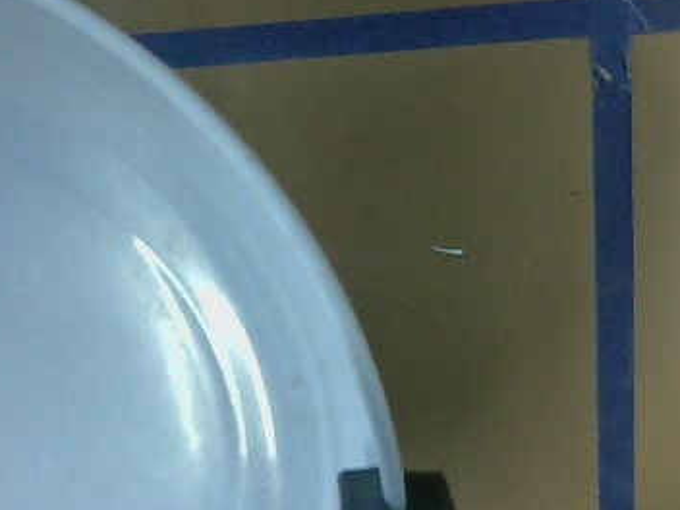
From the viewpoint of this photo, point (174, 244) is 16.9cm away.
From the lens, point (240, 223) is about 16.1cm away.
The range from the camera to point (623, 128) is 23.0cm.
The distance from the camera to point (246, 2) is 23.2cm.
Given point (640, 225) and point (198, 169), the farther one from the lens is point (640, 225).
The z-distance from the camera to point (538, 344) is 24.8cm.
